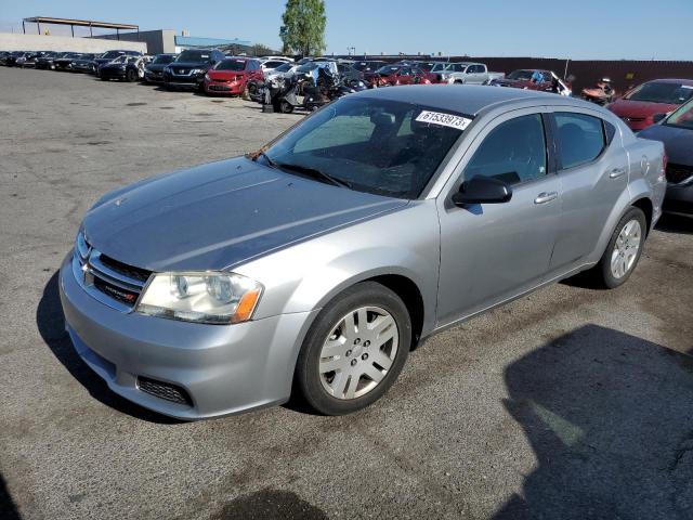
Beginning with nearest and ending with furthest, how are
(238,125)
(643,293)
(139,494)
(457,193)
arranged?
(139,494) < (457,193) < (643,293) < (238,125)

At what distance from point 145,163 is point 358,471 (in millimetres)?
7915

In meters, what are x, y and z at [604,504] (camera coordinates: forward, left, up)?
(2.48, -1.11, -1.05)

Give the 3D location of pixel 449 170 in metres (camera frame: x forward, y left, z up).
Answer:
(3.22, -0.58, 0.50)

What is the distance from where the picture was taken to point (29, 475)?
2.49m

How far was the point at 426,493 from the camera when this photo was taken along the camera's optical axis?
98.3 inches

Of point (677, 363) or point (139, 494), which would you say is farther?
point (677, 363)

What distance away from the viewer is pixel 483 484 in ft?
8.41

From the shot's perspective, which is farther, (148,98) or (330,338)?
(148,98)

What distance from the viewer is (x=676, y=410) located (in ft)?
10.5

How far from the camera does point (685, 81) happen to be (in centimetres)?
1285

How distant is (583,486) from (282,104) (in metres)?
17.4

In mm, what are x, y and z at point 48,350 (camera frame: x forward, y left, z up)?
(3484, 1808, -548)

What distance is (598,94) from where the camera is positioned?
69.4 feet

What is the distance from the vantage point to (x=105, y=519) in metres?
2.28

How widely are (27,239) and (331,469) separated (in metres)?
4.19

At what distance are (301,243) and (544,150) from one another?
6.71ft

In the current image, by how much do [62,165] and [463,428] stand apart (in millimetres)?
8111

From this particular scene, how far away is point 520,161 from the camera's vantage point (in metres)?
3.69

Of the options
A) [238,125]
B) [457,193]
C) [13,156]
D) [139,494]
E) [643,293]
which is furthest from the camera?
[238,125]

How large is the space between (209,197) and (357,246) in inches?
39.5

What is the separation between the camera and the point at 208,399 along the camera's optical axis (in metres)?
2.51

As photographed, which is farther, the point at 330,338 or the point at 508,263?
the point at 508,263
